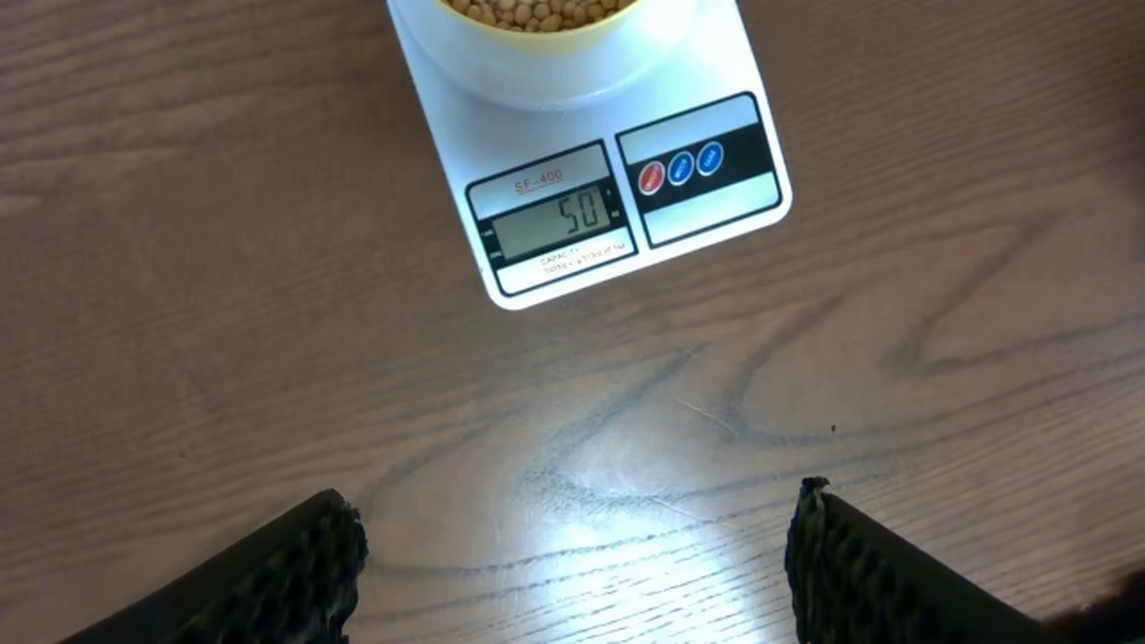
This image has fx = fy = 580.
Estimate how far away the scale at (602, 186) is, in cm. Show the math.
True span ≈ 15.1 cm
Opposite edges: (441, 159), (753, 55)
Apparent span = √((753 - 441)² + (159 - 55)²) = 329 px
Depth = focal length × true span / apparent span = 580 × 15.1 / 329 = 26.6 cm
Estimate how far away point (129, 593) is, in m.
0.291
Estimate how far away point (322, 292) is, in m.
0.288
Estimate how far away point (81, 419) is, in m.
0.288
